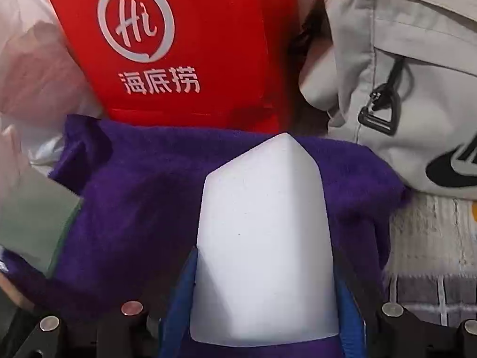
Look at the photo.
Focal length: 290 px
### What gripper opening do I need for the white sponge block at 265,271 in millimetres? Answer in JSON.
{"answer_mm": 52}

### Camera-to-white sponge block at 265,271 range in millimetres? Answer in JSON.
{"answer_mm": 93}

